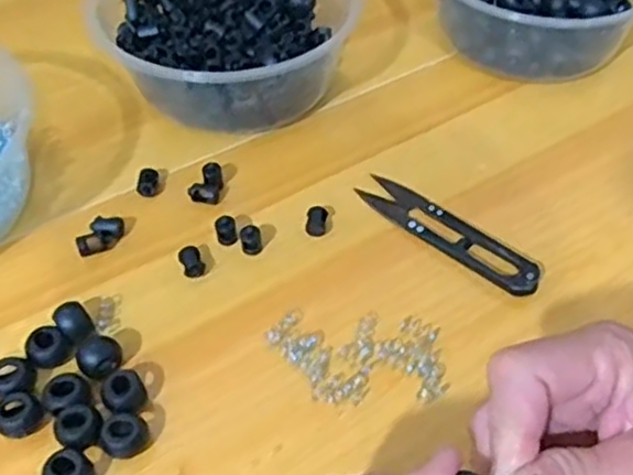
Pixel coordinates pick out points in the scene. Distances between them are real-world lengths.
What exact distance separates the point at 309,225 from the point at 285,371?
0.077m

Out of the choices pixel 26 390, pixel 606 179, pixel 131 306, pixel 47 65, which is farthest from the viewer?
pixel 47 65

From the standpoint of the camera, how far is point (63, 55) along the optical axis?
1.467 feet

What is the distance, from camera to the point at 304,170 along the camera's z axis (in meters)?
0.386

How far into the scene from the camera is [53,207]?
1.230 ft

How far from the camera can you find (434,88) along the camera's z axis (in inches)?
16.76

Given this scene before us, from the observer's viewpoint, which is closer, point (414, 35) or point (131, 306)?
point (131, 306)

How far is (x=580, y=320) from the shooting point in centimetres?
32.2

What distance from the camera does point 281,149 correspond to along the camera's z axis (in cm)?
39.7

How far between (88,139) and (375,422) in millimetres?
222

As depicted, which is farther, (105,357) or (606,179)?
(606,179)

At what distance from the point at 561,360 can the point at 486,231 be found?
0.476 ft

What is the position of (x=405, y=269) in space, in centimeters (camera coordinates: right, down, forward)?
(4.2, 1.5, 34.1)

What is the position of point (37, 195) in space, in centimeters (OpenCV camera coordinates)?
(-13.8, -2.1, 38.0)

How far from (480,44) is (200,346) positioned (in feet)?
0.761

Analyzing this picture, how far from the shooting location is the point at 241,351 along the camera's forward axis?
31.7cm

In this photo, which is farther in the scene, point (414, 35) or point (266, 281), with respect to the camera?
point (414, 35)

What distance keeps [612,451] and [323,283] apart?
16.0cm

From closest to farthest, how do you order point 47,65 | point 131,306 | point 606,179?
point 131,306 < point 606,179 < point 47,65

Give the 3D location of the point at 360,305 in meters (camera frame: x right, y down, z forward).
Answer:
(0.020, 0.031, 0.329)

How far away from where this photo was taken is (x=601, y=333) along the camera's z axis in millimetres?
220

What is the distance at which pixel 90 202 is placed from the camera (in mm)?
376

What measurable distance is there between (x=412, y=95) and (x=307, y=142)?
0.071 meters
